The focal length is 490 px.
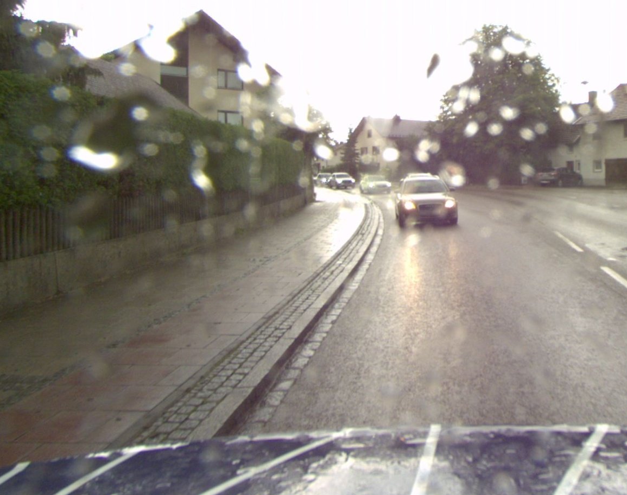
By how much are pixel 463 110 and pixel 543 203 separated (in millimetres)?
23339

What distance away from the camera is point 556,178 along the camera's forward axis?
34.3 m

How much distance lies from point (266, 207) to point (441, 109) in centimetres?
3641

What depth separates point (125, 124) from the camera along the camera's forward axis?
8.13m

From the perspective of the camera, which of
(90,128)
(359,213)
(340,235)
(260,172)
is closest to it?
(90,128)

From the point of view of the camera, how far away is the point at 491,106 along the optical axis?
129ft

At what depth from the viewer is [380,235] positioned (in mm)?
13547

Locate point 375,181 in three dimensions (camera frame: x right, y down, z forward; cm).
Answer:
(502, -504, 3801)

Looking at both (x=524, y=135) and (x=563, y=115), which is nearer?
(x=524, y=135)

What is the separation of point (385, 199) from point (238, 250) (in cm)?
2080

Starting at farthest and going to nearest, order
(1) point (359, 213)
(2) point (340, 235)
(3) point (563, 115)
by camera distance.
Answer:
(3) point (563, 115), (1) point (359, 213), (2) point (340, 235)

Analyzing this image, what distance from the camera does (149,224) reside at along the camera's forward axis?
887 cm

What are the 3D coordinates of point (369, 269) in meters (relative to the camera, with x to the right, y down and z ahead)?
(1.07, 0.39, 8.92)

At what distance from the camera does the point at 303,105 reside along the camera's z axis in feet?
79.3

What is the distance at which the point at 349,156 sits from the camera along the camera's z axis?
78.6 m

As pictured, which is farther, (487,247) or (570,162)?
(570,162)

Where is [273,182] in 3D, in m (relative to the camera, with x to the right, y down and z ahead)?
(-1.06, -2.06, 15.99)

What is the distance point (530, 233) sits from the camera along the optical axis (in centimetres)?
1168

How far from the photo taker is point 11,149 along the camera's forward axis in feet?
19.9

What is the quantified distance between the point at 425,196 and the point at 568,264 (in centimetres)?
706

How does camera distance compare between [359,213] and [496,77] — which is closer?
[359,213]

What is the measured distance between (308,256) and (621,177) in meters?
34.0

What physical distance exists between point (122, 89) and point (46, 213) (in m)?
8.76
